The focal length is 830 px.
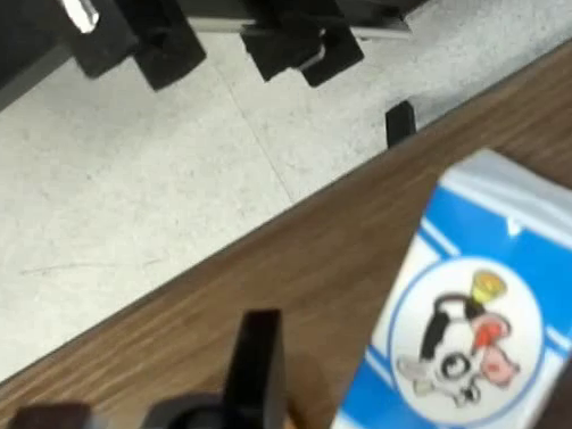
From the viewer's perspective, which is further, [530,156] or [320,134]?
[320,134]

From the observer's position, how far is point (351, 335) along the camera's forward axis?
248 millimetres

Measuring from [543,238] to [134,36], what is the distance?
0.349ft

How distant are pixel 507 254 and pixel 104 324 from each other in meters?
0.146

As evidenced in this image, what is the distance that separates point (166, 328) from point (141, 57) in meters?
0.103

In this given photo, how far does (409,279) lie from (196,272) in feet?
0.264

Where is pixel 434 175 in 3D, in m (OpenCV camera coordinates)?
(0.041, -0.011, 0.227)

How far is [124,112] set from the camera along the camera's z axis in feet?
3.618

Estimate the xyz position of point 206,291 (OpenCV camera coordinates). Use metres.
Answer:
(-0.025, 0.025, 0.267)

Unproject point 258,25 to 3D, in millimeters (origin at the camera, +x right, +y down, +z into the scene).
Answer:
(-8, -58, 261)

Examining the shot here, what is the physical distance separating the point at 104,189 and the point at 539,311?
3.242 feet

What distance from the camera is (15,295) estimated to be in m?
1.231

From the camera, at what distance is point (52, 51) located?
0.851ft

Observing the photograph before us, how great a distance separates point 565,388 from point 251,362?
125 mm

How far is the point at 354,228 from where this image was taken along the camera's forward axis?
0.789 ft

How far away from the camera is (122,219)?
1136 mm

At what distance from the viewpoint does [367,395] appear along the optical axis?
0.731ft

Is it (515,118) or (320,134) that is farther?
(320,134)

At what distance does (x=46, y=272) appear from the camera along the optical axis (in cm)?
120.1

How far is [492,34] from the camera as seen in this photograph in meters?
0.870
